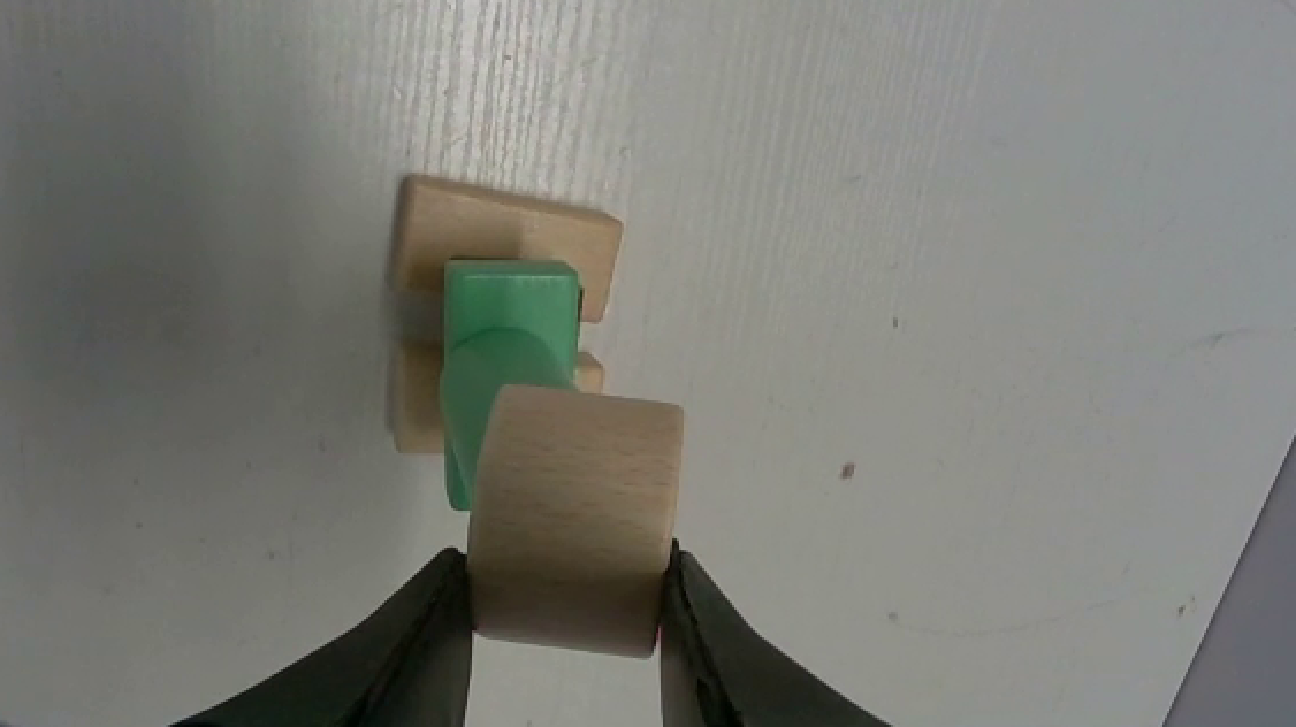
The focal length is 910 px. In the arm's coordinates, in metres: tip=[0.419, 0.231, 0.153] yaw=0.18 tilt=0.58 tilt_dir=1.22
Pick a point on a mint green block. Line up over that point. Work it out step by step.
Mint green block: pixel (509, 314)
Where the gripper would land: (567, 567)
Gap right in the picture ≈ 0.008 m (measured in the arm's xy plane; from this camera angle, the point appears left of the landing spot)
Gap up in the picture ≈ 0.025 m
Picture right, in the arm's axes = (cos(yaw), sin(yaw)) = (cos(0.18), sin(0.18)) = (0.984, 0.179)
Picture up, in the arm's axes = (-sin(yaw), cos(yaw)) = (-0.179, 0.984)
Move = gap right × picture right + gap up × picture up = 0.008 × (0.984, 0.179) + 0.025 × (-0.179, 0.984) = (0.003, 0.026) m
Goal = tip + move = (0.419, 0.231) + (0.003, 0.026) = (0.422, 0.257) m
Distance to move = √(0.003² + 0.026²) = 0.026 m
Lined up already (within 0.02 m)? 0.026 ≥ 0.02, so no
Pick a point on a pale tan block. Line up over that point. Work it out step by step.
Pale tan block: pixel (450, 222)
Where the gripper would land: (567, 567)
Gap right in the picture ≈ 0.002 m
Gap up in the picture ≈ 0.040 m
Picture right, in the arm's axes = (cos(yaw), sin(yaw)) = (cos(0.18), sin(0.18)) = (0.984, 0.179)
Picture up, in the arm's axes = (-sin(yaw), cos(yaw)) = (-0.179, 0.984)
Move = gap right × picture right + gap up × picture up = 0.002 × (0.984, 0.179) + 0.040 × (-0.179, 0.984) = (-0.005, 0.040) m
Goal = tip + move = (0.419, 0.231) + (-0.005, 0.040) = (0.414, 0.271) m
Distance to move = √((-0.005)² + 0.040²) = 0.040 m
Lined up already (within 0.02 m)? 0.040 ≥ 0.02, so no
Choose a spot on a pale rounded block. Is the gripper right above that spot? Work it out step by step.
Pale rounded block: pixel (576, 470)
Where the gripper would land: (567, 567)
Gap right in the picture ≈ 0.001 m
Gap up in the picture ≈ 0.020 m
Picture right, in the arm's axes = (cos(yaw), sin(yaw)) = (cos(0.18), sin(0.18)) = (0.984, 0.179)
Picture up, in the arm's axes = (-sin(yaw), cos(yaw)) = (-0.179, 0.984)
Move = gap right × picture right + gap up × picture up = 0.001 × (0.984, 0.179) + 0.020 × (-0.179, 0.984) = (-0.003, 0.020) m
Goal = tip + move = (0.419, 0.231) + (-0.003, 0.020) = (0.416, 0.251) m
Distance to move = √((-0.003)² + 0.020²) = 0.02022 m
Lined up (within 0.02 m)? 0.02022 ≥ 0.02, so no
